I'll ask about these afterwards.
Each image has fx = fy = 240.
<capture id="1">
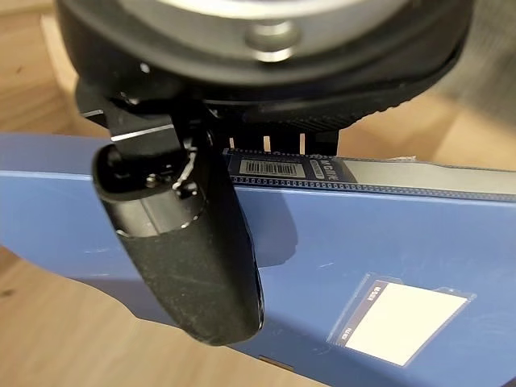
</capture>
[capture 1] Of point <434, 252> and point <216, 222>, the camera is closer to point <216, 222>.
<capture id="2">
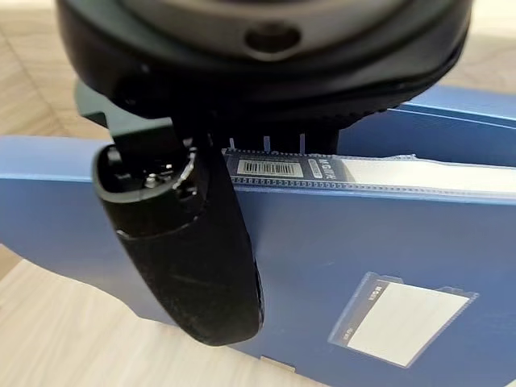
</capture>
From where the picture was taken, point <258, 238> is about 3.5 inches away.
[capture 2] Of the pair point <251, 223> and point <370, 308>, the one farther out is point <370, 308>.
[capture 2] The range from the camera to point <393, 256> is 3.9 inches.
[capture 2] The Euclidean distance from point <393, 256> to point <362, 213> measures 1.2 inches.
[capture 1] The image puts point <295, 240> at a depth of 3.9 inches.
